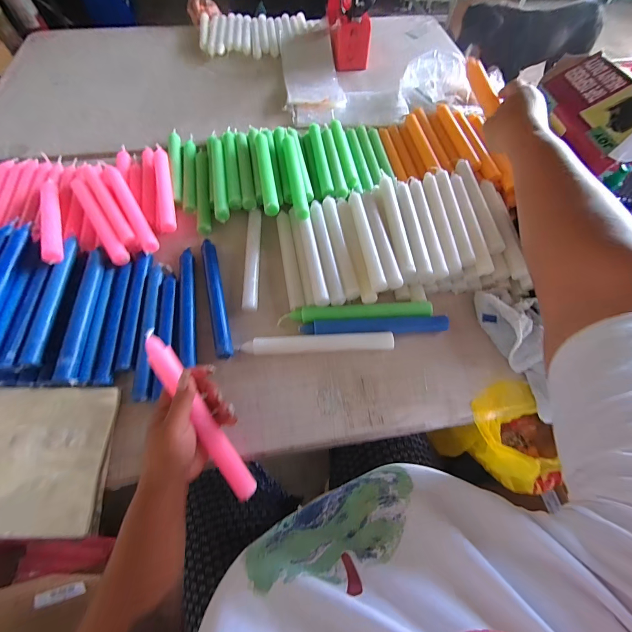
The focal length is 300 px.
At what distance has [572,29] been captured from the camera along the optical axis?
1669 mm

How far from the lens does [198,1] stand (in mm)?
881

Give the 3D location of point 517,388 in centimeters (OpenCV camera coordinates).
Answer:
(26.2, 9.5, 38.9)

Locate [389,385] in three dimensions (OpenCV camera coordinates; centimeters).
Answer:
(9.7, 9.2, 39.6)

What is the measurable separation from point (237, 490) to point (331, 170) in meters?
0.51

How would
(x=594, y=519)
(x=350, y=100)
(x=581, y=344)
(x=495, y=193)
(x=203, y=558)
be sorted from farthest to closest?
(x=350, y=100)
(x=495, y=193)
(x=203, y=558)
(x=581, y=344)
(x=594, y=519)

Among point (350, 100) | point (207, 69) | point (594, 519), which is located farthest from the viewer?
point (207, 69)

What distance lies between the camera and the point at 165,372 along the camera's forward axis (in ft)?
1.06

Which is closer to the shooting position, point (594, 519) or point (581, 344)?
point (594, 519)

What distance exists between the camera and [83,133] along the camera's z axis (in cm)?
63.5

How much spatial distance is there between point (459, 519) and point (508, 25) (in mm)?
2218

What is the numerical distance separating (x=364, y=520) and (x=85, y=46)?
1268 mm

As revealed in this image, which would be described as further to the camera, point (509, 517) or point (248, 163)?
point (248, 163)

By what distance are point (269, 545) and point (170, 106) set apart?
0.91 m

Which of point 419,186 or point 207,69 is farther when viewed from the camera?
point 207,69

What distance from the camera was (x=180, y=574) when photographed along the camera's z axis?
300 mm

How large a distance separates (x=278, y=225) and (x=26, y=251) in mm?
363

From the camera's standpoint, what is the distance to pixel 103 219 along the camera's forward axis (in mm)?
469

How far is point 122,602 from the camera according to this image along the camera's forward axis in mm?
263

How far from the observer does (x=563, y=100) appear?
540 millimetres

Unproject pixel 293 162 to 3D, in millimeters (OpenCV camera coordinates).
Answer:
(-40, -266, 519)

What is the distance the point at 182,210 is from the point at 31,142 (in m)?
0.41

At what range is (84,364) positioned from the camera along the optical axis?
0.38 m
